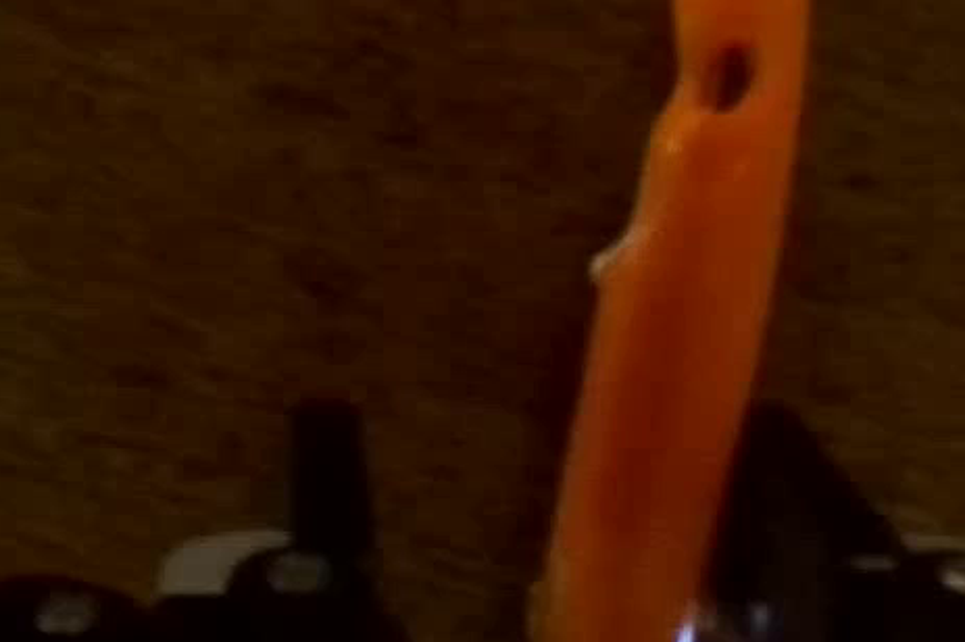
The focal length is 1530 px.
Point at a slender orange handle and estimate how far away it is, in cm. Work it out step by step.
Pixel: (688, 313)
Opposite edges: (582, 379), (746, 409)
Apparent size = sqrt((746 - 582)**2 + (409 - 379)**2) = 167 px
Physical size ~ 1.7 cm
Distance = focal length * physical size / apparent size = 1530 * 1.7 / 167 = 15.6 cm
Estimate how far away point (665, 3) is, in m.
0.158
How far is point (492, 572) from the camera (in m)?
0.180
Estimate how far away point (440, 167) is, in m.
0.163
